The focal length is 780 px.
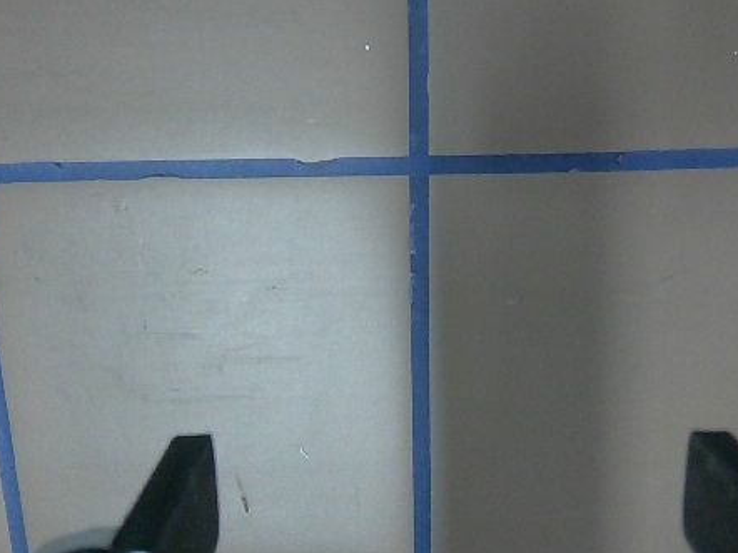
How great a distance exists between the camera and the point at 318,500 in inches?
17.87

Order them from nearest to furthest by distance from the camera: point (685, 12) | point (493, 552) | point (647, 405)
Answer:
point (685, 12), point (647, 405), point (493, 552)

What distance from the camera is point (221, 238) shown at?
1.374 ft

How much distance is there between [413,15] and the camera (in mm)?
382

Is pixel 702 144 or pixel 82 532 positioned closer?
pixel 702 144

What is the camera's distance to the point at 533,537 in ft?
1.47

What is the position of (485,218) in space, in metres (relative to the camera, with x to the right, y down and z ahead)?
(0.060, -0.030, 0.405)

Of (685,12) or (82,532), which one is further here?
(82,532)

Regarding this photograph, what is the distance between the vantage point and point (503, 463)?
439 mm

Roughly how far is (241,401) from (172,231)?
102 millimetres

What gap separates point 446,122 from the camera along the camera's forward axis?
15.52 inches

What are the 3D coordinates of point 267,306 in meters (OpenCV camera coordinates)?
(-0.055, 0.016, 0.427)

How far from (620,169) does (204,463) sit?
0.31m

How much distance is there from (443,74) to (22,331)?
0.27 m

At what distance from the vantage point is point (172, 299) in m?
0.43

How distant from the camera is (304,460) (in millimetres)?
448

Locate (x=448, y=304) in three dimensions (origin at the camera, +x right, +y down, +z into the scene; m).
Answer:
(0.043, 0.015, 0.419)

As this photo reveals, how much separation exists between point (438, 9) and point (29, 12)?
20.6 cm

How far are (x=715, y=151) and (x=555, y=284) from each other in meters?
0.10

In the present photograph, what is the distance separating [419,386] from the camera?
16.98 inches

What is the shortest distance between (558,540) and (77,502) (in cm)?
28.1

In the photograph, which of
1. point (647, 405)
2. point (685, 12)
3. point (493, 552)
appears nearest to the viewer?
point (685, 12)

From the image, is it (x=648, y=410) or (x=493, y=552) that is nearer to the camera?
(x=648, y=410)
